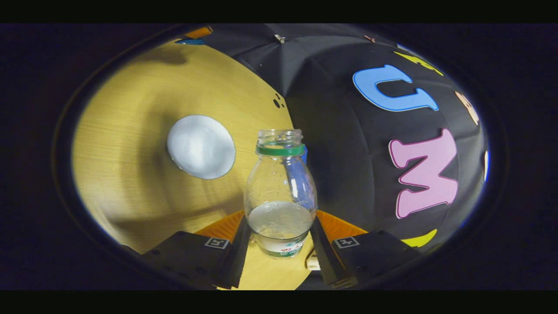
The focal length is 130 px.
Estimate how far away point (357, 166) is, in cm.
39.7
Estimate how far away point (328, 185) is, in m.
0.467
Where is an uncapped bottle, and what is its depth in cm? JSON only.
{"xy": [279, 192], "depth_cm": 9.5}
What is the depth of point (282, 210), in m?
0.097
